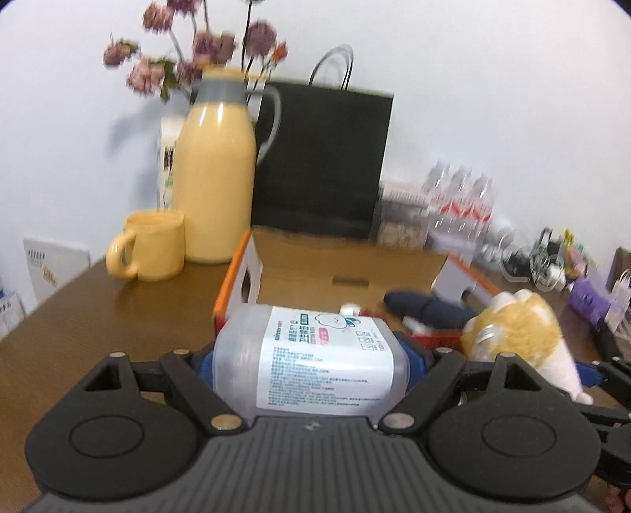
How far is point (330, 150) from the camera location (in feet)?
1.74

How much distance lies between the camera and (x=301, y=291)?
41.0cm

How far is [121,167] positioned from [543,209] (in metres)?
1.19

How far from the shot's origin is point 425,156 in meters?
0.62

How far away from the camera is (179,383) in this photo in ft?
0.24

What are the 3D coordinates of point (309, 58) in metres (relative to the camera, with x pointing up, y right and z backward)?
(0.460, -0.009, -0.545)

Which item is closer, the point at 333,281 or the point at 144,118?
the point at 333,281

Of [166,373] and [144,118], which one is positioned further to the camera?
[144,118]

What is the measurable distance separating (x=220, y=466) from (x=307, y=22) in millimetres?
749

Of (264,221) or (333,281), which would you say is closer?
(333,281)

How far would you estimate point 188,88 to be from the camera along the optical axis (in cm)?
46.1

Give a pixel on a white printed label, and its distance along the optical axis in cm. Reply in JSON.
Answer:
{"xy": [315, 355], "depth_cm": 9.8}

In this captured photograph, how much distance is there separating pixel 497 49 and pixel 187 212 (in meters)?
0.82

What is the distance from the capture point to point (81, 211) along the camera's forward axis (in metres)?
0.69

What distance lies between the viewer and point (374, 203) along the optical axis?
556 millimetres

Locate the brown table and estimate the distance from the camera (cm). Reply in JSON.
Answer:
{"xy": [98, 315], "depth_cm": 27.7}

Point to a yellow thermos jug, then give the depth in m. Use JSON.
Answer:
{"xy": [215, 177], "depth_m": 0.407}

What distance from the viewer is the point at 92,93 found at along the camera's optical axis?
0.56m

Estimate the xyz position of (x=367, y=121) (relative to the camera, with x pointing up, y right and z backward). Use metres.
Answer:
(0.264, 0.100, -0.500)

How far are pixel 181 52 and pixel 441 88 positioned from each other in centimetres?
63.3
